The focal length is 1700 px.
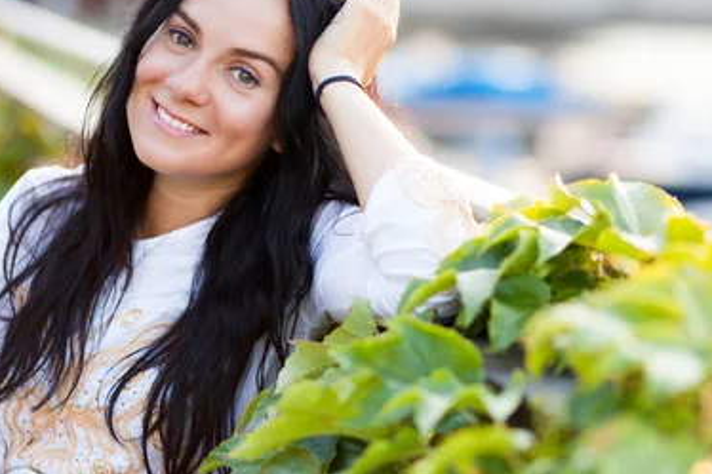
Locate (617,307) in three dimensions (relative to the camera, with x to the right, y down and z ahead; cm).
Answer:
(18, 5, 116)

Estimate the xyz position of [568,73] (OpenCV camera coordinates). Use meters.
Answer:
(4.35, -3.36, 34.79)

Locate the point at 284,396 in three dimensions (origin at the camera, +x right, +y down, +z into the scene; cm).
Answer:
(-6, 13, 139)

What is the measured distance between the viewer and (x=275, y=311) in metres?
2.04

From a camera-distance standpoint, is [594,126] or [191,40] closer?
[191,40]

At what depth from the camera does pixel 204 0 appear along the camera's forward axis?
2.08m

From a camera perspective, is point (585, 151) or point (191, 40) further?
point (585, 151)

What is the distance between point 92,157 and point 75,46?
283 centimetres

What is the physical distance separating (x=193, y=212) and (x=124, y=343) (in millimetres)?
223

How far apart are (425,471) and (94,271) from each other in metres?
1.03

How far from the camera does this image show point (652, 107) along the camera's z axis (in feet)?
78.2

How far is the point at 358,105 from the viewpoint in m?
1.99

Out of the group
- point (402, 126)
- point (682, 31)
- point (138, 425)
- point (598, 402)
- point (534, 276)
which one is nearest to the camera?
point (598, 402)

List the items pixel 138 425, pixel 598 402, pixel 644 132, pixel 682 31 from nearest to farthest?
pixel 598 402, pixel 138 425, pixel 644 132, pixel 682 31

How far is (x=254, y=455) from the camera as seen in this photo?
1.41 metres

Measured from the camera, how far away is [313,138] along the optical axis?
213 cm

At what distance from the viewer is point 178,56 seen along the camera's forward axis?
209 cm

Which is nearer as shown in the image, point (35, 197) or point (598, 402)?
point (598, 402)

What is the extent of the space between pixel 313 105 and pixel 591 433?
3.41ft

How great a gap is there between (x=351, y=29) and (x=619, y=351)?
104 centimetres

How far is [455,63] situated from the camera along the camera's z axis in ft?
83.3

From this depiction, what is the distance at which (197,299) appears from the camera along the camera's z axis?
2039 mm

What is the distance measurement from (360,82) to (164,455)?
503 mm
